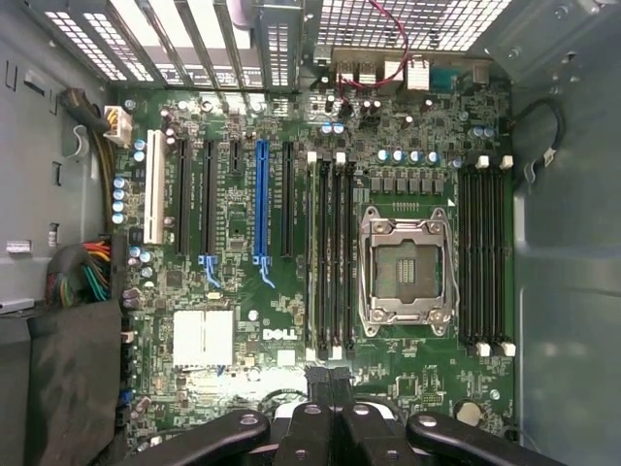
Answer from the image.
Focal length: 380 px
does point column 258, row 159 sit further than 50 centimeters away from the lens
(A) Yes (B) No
B
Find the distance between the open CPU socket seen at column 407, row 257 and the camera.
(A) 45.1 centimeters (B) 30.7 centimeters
B
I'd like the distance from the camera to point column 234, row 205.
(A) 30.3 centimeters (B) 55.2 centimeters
A
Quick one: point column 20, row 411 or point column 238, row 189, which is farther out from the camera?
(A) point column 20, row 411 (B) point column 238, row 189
B
